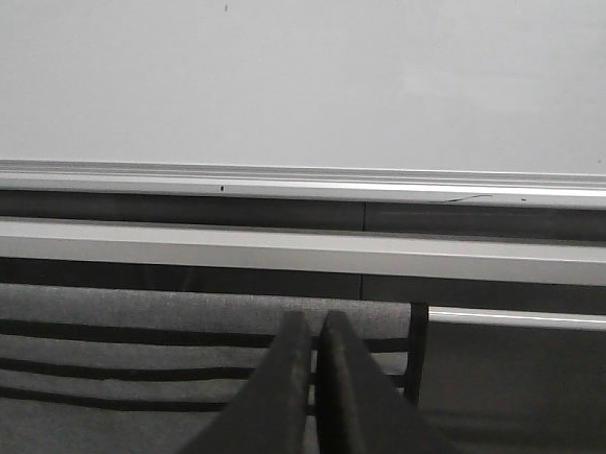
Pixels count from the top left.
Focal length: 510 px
[request] I need the depth offset of the spot at (564,230) relative to the spot at (303,90), please. Measure in mm. A rough figure will do. Answer in a sentence.
[reply] Compared with the spot at (303,90), the spot at (564,230) is farther from the lens by 42 millimeters.
[request] Range to the spot at (265,14)? Measure in mm. A rough figure will do. Answer in a sentence.
[reply] In camera coordinates, the spot at (265,14) has a depth of 240 millimeters.
[request] please estimate depth for the spot at (470,66)
Measure in mm. A rough figure will do. Answer in a sentence.
[reply] Measured from the camera, the spot at (470,66) is 243 millimeters away.
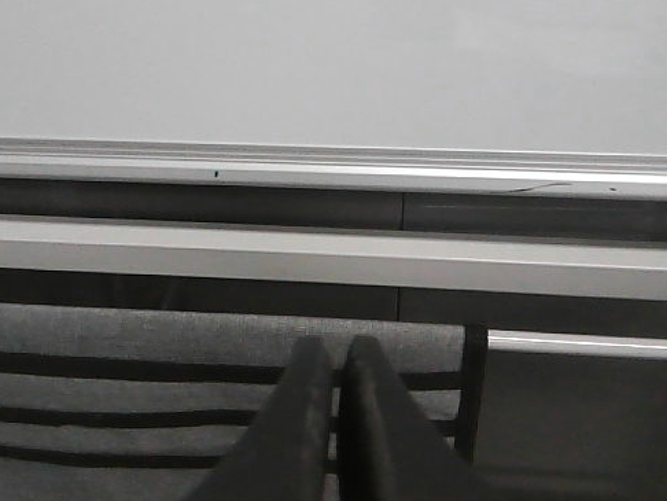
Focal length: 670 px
[request] I need the depth offset of the spot at (176,347) relative to the spot at (323,201), please. Measure in mm. A rough figure will do. Answer in a sentence.
[reply] Compared with the spot at (323,201), the spot at (176,347) is farther from the lens by 61 millimeters.
[request] Range to the spot at (320,476)? Measure in mm. A rough figure will do. Answer in a sentence.
[reply] In camera coordinates, the spot at (320,476) has a depth of 77 millimeters.
[request] please estimate depth for the spot at (342,497)
Measure in mm. A rough figure will do. Answer in a sentence.
[reply] Measured from the camera, the spot at (342,497) is 103 millimeters away.
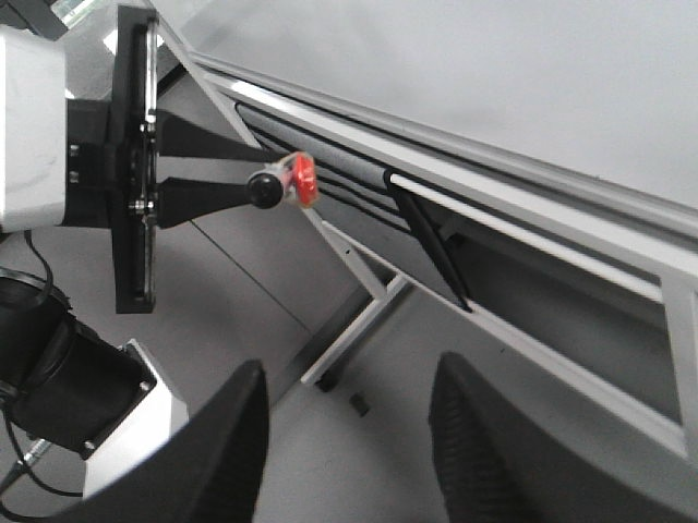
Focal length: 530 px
[request] I need the depth offset of the spot at (576,417) relative to the spot at (296,29), please. Measure in mm. A rough figure will do. Answer in a sentence.
[reply] Compared with the spot at (296,29), the spot at (576,417) is farther from the lens by 557 millimeters.
[request] Range to the spot at (37,451)? Measure in mm. A rough figure will do. Answer in a sentence.
[reply] In camera coordinates, the spot at (37,451) has a depth of 486 millimeters.
[request] please estimate depth for the spot at (513,499)
Measure in mm. A rough figure will do. Answer in a sentence.
[reply] Measured from the camera, the spot at (513,499) is 68 millimeters away.
